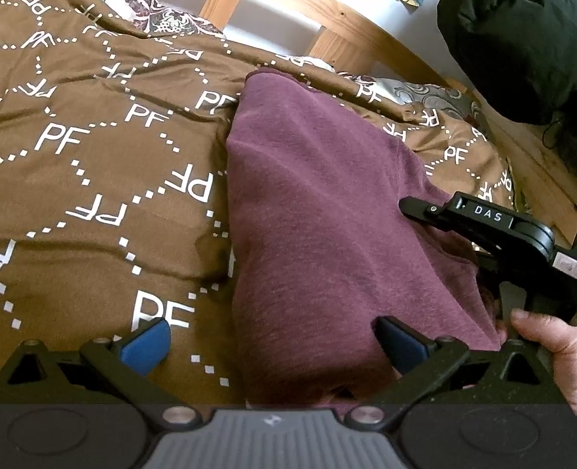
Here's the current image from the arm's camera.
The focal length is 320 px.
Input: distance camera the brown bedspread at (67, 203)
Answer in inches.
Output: 6 in
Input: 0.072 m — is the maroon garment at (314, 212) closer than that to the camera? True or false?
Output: False
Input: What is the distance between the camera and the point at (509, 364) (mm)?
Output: 73 mm
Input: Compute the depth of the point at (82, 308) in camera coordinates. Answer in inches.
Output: 5 in
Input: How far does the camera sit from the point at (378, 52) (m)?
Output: 0.48 m
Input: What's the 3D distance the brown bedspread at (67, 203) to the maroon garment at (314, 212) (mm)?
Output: 134 mm
